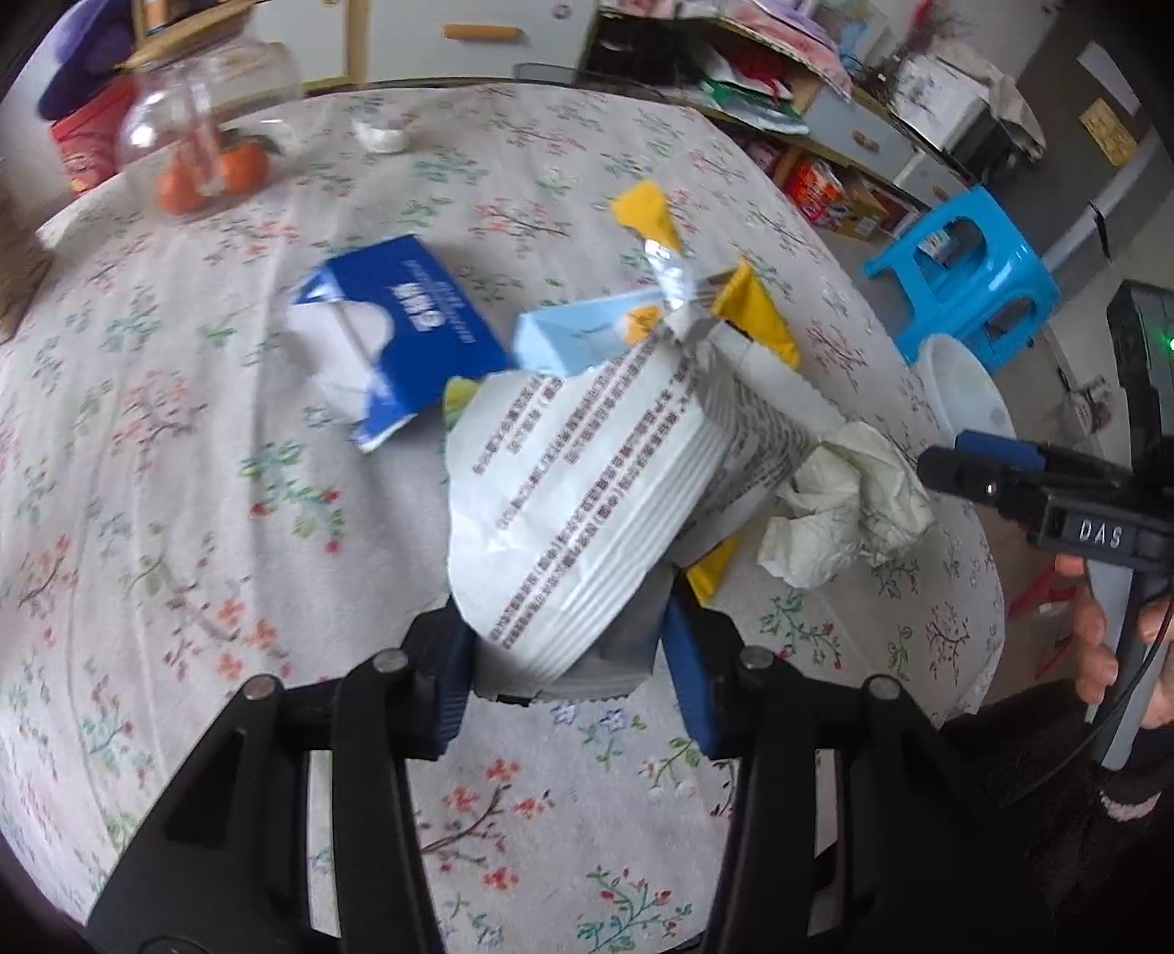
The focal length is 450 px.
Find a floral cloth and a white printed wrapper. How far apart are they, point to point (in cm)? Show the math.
Floral cloth: at (197, 531), depth ≈ 12.7 cm
White printed wrapper: at (577, 481), depth ≈ 7.9 cm
Difference across the image ≈ 14.4 cm
Depth difference = 12.7 - 7.9 = 4.8 cm
Total distance = √(difference across the image² + depth difference²) = √(14.4² + 4.8²) = 15.2 cm
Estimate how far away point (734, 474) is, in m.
0.09
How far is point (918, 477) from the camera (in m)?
0.15
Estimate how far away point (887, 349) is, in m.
0.28
